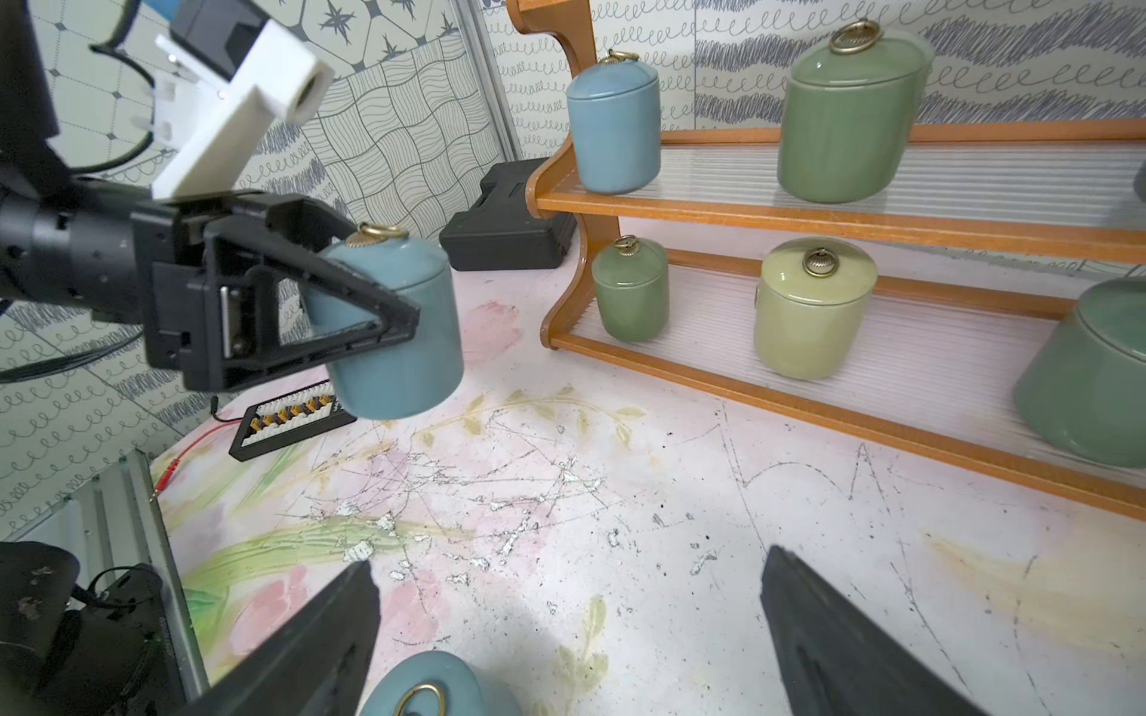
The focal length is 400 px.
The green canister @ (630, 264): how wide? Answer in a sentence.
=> It's about 2.7 inches across.
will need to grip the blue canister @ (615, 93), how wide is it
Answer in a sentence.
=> It's about 2.8 inches across.
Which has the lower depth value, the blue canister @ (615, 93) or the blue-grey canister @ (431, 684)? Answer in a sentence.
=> That would be the blue-grey canister.
